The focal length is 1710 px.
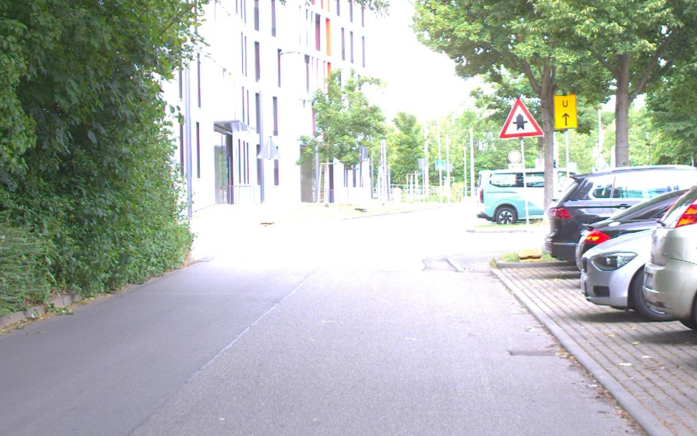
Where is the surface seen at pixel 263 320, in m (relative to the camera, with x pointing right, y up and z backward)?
(-0.92, -1.11, -18.65)

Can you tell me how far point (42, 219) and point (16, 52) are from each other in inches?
192

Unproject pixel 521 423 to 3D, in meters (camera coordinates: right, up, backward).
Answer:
(1.10, -1.30, -10.85)

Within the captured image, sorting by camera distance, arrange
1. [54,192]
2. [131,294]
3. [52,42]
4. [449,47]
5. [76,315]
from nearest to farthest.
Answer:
1. [52,42]
2. [76,315]
3. [54,192]
4. [131,294]
5. [449,47]

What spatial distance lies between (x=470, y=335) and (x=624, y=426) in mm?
6467

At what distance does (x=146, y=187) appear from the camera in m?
23.5

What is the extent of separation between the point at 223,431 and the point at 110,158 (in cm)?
1252

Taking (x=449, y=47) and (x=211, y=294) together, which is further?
(x=449, y=47)

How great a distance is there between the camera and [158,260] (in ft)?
81.9

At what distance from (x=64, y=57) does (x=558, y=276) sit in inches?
384

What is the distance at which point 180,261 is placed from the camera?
2768 centimetres

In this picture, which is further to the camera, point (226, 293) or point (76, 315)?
point (226, 293)

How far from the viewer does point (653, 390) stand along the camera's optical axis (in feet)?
40.4

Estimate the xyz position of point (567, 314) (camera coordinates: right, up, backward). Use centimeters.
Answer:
(247, -108, -1923)

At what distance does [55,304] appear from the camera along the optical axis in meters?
19.8

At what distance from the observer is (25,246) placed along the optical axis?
1827cm

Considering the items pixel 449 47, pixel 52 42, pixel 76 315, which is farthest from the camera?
pixel 449 47

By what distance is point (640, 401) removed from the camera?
11613mm

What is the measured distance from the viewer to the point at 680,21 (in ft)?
97.0

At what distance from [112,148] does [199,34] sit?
17.1ft

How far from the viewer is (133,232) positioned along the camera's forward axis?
23.0 m

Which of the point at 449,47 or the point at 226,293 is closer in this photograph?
the point at 226,293

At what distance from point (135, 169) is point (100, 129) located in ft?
2.35
